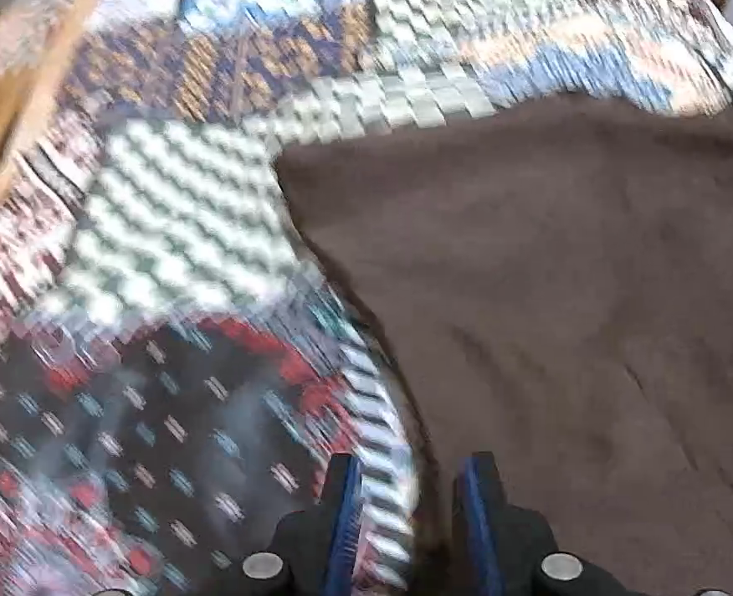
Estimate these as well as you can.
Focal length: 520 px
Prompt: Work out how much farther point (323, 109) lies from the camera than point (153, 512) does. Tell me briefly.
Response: 15.3 centimetres more distance.

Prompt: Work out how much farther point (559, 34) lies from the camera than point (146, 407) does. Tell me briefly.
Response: 14.5 centimetres more distance.

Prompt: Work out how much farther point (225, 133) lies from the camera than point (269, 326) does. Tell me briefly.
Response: 15.2 centimetres more distance.

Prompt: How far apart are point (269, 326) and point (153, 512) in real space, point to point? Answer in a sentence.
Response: The distance is about 8.7 centimetres.

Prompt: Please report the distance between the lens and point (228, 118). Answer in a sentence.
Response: I'd say 36.6 centimetres.

